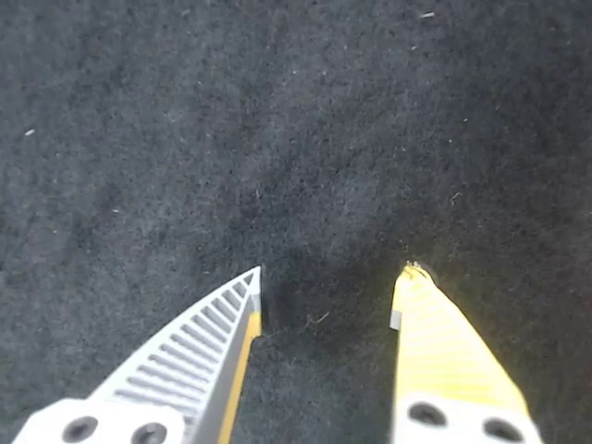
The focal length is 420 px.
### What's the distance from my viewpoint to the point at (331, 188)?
5.1 inches

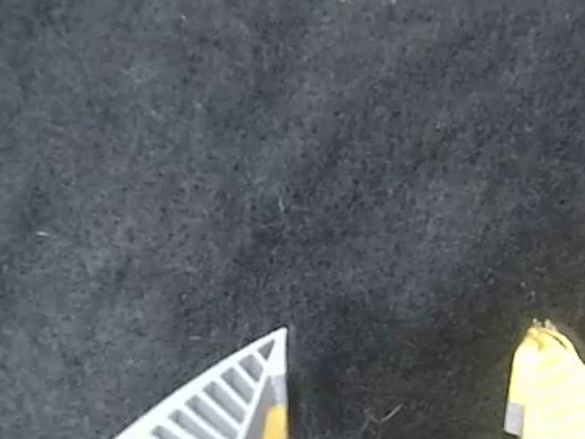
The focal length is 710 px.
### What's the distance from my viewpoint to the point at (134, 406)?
5.4 inches

